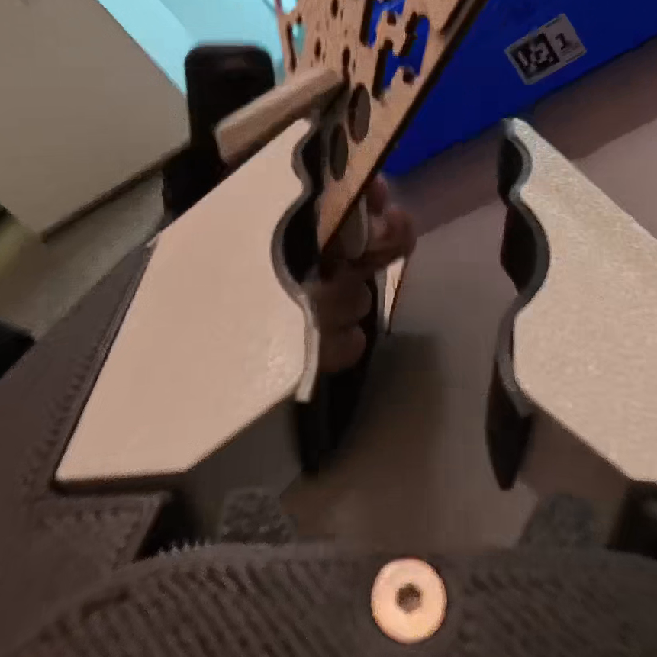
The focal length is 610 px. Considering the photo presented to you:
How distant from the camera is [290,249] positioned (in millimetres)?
101

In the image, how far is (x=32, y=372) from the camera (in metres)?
0.08

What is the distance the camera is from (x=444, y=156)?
14.84 inches

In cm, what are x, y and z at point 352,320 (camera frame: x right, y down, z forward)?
(1.2, -0.6, 25.6)

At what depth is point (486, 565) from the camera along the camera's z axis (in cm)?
5.8

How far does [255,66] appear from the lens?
304 mm

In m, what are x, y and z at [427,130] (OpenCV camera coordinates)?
(0.065, -0.128, 0.369)

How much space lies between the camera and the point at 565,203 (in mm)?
96

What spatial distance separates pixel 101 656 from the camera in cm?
5.7

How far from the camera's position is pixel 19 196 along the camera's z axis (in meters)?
4.74

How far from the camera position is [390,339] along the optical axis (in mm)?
298
